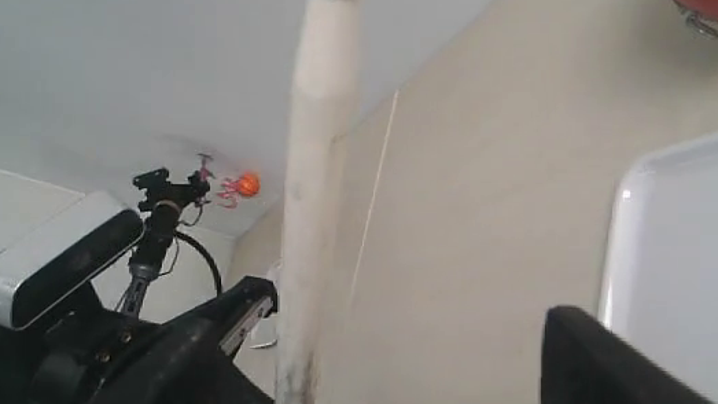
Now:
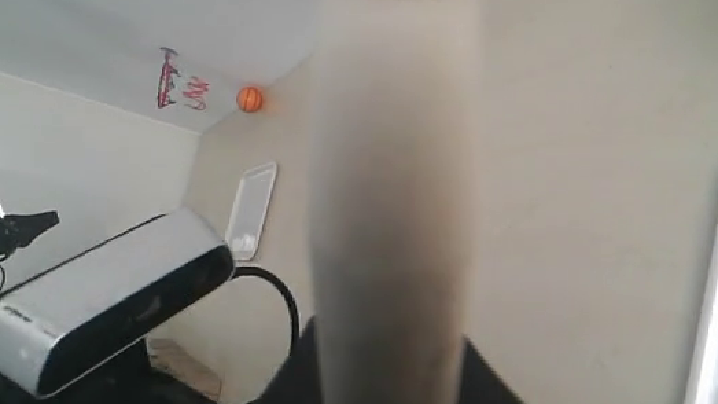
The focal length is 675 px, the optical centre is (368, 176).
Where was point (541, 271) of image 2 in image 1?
[494, 297]
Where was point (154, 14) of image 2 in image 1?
[190, 121]
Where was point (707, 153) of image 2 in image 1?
[605, 178]
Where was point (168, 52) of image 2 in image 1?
[204, 158]
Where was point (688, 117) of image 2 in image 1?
[592, 153]
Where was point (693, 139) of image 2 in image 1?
[596, 170]
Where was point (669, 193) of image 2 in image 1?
[580, 215]
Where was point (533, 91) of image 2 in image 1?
[490, 152]
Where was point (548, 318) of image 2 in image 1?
[499, 335]
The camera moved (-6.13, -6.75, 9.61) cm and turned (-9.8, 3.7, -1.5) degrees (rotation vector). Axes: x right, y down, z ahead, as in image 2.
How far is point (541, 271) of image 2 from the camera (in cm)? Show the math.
Match in image 1: (494, 297)
Lens distortion: small
With the camera's turn undone = (494, 297) rotated by (9.8, -3.7, 1.5) degrees = (446, 182)
Parallax in x = 446 − 541 = -95 px
Pixels from centre = 446 − 368 = 78 px
Depth = (focal length × move right − pixels from centre × move ahead) ÷ parallax = (675 × (-6.13) − 78 × 9.61) ÷ (-95) = (-4137.75 − 749.58) ÷ (-95) = -4887.33 ÷ (-95) = 51.4 cm
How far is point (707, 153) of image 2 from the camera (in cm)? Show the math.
Match in image 1: (605, 178)
Lens distortion: small
With the camera's turn undone = (605, 178) rotated by (9.8, -3.7, 1.5) degrees = (561, 68)
Parallax in x = 561 − 707 = -146 px
Pixels from centre = 561 − 368 = 193 px
Depth = (focal length × move right − pixels from centre × move ahead) ÷ parallax = (675 × (-6.13) − 193 × 9.61) ÷ (-146) = (-4137.75 − 1854.73) ÷ (-146) = -5992.48 ÷ (-146) = 41.0 cm
